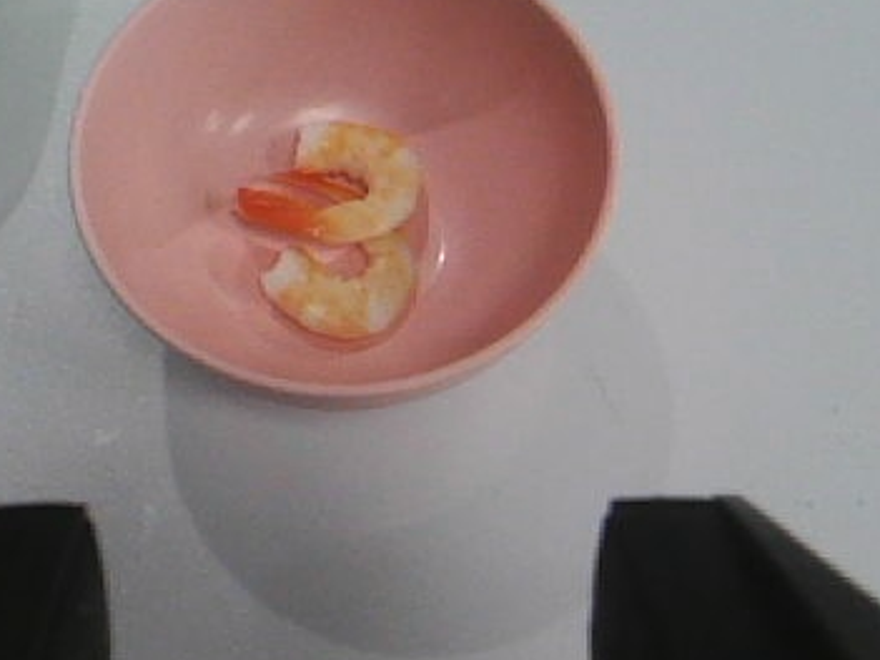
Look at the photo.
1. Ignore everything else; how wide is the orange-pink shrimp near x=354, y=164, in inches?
1.6 in
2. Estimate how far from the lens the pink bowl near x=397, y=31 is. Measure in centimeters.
34.7 cm
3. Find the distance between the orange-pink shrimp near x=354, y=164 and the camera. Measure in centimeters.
35.1 cm
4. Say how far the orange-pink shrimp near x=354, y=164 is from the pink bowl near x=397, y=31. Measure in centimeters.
3.9 cm
